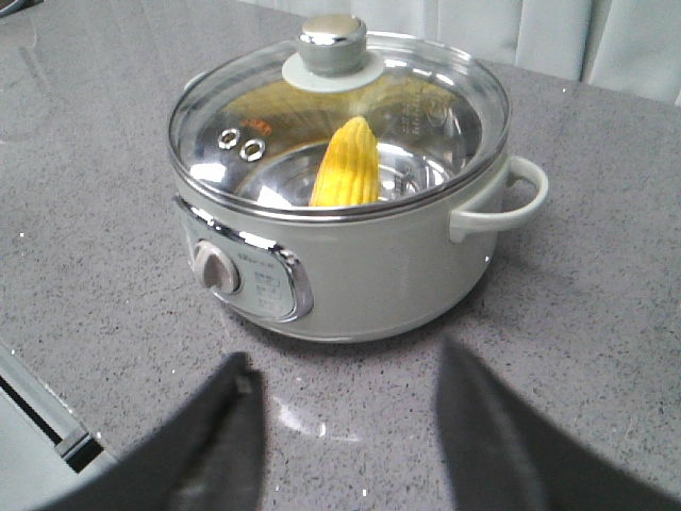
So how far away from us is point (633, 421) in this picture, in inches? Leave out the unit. 13
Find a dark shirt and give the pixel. Dark shirt not found.
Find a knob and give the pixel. (332, 42)
